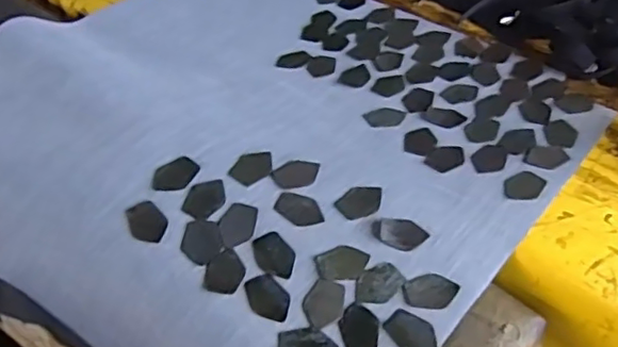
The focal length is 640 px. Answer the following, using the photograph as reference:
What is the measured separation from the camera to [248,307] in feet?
2.079

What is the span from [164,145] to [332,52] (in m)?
0.329

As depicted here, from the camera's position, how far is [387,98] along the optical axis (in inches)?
34.56

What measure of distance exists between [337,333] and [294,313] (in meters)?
0.046

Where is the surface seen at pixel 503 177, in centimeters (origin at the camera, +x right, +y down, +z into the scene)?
(23.3, 0.4, 76.4)

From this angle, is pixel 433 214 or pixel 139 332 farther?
pixel 433 214

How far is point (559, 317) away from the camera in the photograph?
2.198ft

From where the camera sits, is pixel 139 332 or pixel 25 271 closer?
pixel 139 332

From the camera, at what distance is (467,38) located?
988mm

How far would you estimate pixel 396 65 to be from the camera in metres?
0.939

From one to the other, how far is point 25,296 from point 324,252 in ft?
1.102

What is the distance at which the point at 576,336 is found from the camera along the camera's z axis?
66.3 centimetres

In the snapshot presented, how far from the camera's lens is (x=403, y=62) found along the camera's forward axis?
94.4cm

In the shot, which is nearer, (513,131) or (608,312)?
(608,312)

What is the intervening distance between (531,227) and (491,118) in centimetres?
19.2

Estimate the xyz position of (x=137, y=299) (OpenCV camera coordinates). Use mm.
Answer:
(-172, 127, 641)

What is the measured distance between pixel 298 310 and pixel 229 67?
0.417 metres

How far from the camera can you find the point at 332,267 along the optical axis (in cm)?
66.4

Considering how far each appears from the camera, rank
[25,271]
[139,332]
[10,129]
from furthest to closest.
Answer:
[10,129] → [25,271] → [139,332]

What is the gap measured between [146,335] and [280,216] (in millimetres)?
185

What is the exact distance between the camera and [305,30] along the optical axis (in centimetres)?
100.5

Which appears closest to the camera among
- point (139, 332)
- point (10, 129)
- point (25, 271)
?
point (139, 332)

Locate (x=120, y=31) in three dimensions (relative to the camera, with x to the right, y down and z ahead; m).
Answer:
(-0.290, -0.219, 0.984)
